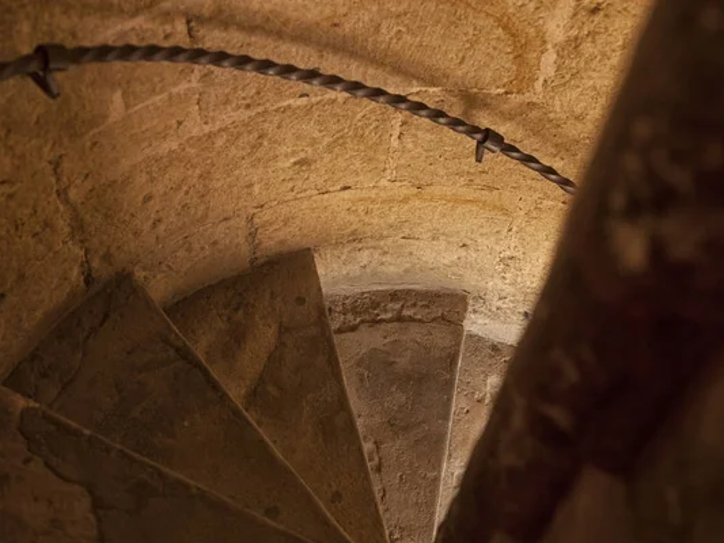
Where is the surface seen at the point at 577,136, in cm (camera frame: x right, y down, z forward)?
(58, -37, 229)

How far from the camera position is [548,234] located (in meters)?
2.79

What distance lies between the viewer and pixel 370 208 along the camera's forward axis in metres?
2.67

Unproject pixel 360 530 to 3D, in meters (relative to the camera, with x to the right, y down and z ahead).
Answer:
(0.00, 0.72, 2.37)

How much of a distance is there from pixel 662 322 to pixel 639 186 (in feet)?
0.45

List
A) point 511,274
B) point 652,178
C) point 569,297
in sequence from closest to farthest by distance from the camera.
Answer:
point 652,178 < point 569,297 < point 511,274

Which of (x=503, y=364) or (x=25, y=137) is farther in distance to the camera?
(x=503, y=364)

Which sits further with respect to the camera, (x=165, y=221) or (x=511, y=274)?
(x=511, y=274)

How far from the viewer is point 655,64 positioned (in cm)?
73

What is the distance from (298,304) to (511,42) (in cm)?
107

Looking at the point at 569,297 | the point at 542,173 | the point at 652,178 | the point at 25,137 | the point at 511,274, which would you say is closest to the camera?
the point at 652,178

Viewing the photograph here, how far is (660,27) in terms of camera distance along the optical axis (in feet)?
2.40

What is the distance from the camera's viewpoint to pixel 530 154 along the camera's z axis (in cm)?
236

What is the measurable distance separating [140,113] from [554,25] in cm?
96

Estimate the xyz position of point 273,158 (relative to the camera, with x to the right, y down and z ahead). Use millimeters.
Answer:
(-236, -304, 2273)

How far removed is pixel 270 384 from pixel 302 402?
0.37 ft

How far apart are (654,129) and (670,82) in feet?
0.14

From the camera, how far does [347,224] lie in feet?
9.01

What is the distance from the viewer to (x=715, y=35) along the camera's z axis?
26.4 inches

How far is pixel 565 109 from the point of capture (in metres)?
2.20

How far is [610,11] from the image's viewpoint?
1.91 m

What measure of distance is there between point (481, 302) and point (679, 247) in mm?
2530
